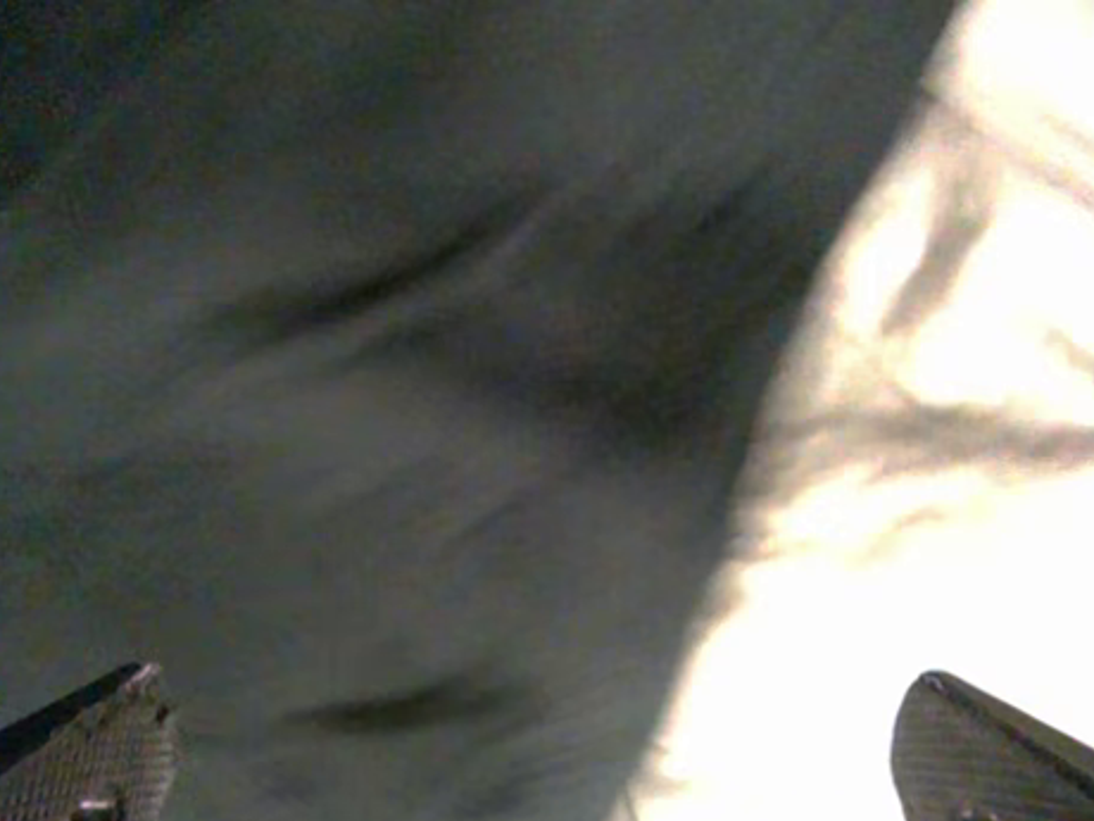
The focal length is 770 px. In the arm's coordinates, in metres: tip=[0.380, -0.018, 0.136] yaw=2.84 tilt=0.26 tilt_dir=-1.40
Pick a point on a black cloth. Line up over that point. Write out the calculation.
Black cloth: pixel (255, 358)
Spot straight below the gripper: (589, 463)
Offset right in the image ~ -0.107 m
Offset up in the image ~ 0.025 m
Image right, in the arm's axes = (cos(yaw), sin(yaw)) = (cos(2.84), sin(2.84)) = (-0.955, 0.297)
Image up, in the arm's axes = (-sin(yaw), cos(yaw)) = (-0.297, -0.955)
Move = offset right * image right + offset up * image up = -0.107 * (-0.955, 0.297) + 0.025 * (-0.297, -0.955) = (0.095, -0.056) m
Target = tip + move = (0.380, -0.018) + (0.095, -0.056) = (0.475, -0.074) m
Length of the move = sqrt(0.095**2 + (-0.056)**2) = 0.110 m
Lined up already (within 0.02 m)? 0.110 >= 0.02, so no
